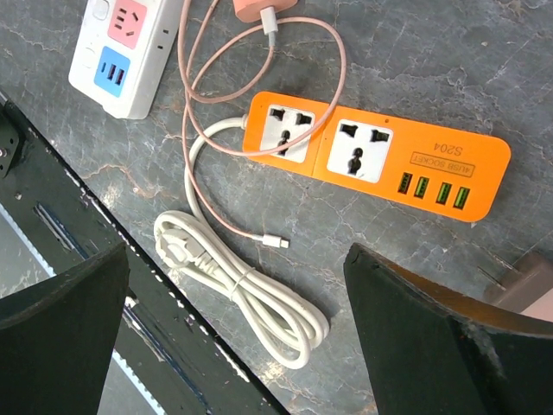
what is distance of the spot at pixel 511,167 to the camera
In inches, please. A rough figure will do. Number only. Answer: 9
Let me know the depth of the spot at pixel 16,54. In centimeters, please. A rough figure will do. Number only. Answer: 39
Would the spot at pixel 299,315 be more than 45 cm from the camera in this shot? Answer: Nope
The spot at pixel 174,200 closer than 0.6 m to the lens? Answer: Yep
